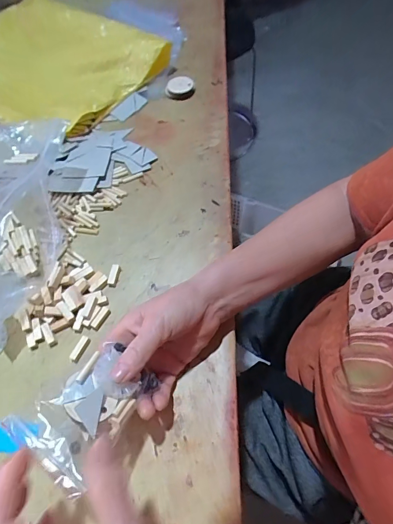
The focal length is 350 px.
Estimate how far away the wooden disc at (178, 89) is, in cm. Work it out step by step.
Edges: (165, 88), (195, 87)
Real size ~ 5.0 cm
Size in the image = sqrt((195 - 165)**2 + (88 - 87)**2) = 30 px
Depth = focal length * real size / size in the image = 350 * 5.0 / 30 = 58.3 cm
